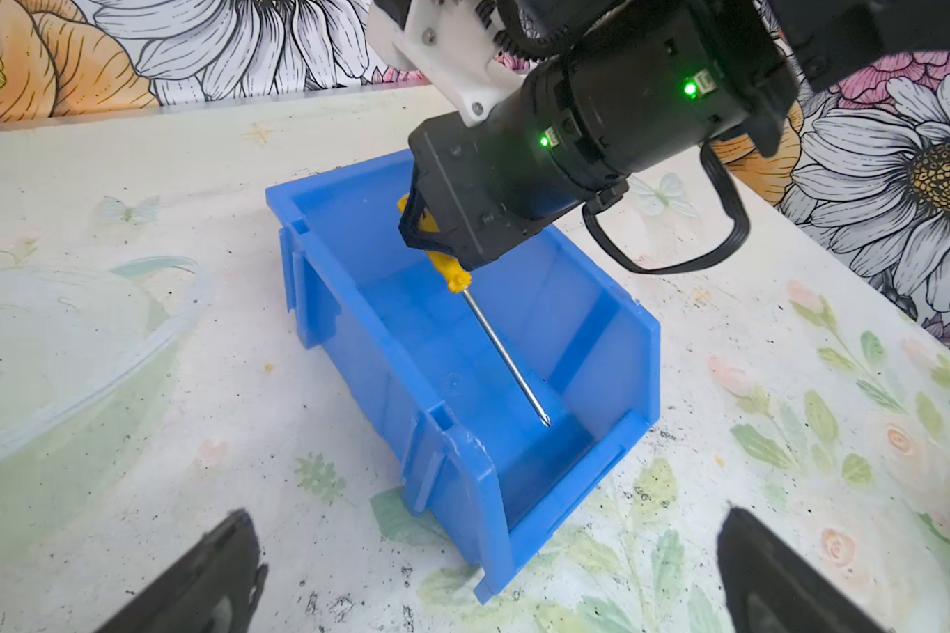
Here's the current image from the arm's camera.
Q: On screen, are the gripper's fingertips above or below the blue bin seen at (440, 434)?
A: The gripper's fingertips appear below the blue bin seen at (440, 434) in the picture.
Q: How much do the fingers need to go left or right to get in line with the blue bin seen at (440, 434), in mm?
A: Approximately 22 mm to the left.
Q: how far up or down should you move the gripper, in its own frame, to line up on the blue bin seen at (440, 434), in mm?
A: Go 72 mm down.
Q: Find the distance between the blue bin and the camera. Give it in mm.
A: The camera is 217 mm from the blue bin.
